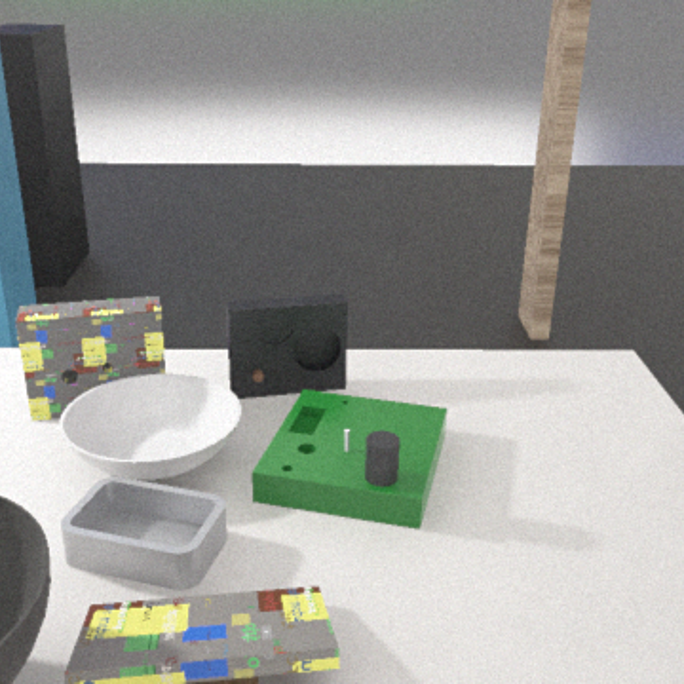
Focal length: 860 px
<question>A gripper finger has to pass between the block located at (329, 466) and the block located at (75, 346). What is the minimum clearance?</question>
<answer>13.0 cm</answer>
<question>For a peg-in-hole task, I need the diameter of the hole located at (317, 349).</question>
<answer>4.8 cm</answer>
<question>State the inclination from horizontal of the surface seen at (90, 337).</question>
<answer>90°</answer>
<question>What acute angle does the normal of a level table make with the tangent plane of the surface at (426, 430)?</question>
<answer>90°</answer>
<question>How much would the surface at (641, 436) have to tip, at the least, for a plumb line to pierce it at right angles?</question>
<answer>0°</answer>
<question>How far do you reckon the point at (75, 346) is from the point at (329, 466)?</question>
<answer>26.9 cm</answer>
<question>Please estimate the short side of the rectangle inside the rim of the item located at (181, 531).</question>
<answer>5.9 cm</answer>
